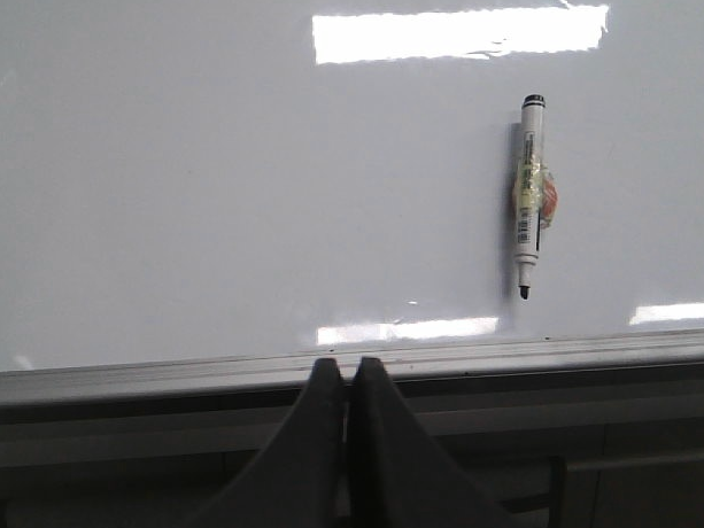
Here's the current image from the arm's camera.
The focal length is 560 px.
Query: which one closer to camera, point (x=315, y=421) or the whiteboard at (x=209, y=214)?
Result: point (x=315, y=421)
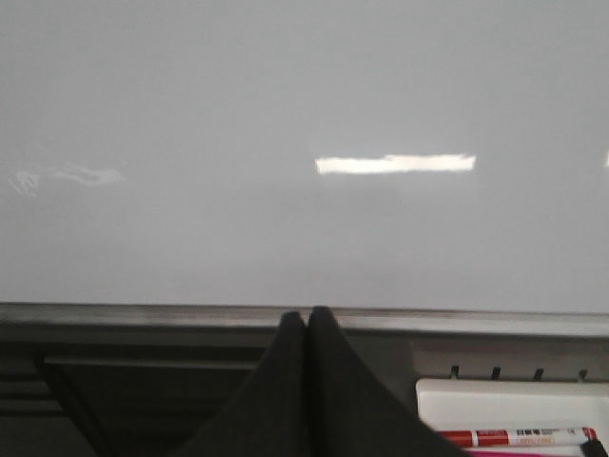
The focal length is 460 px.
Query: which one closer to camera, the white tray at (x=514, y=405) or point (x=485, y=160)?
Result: point (x=485, y=160)
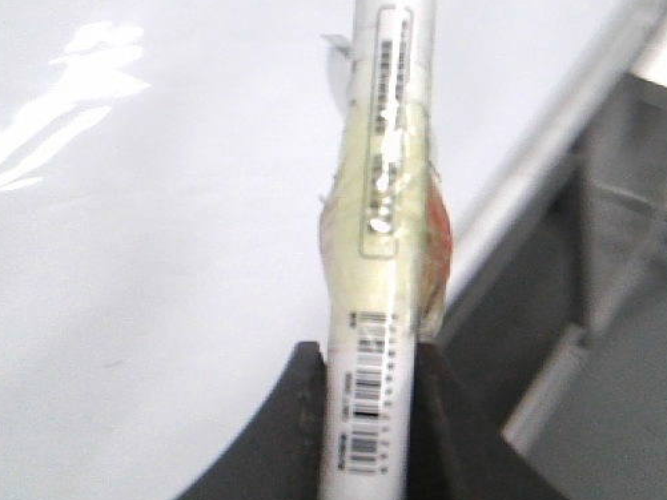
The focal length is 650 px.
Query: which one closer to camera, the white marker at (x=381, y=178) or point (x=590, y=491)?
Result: white marker at (x=381, y=178)
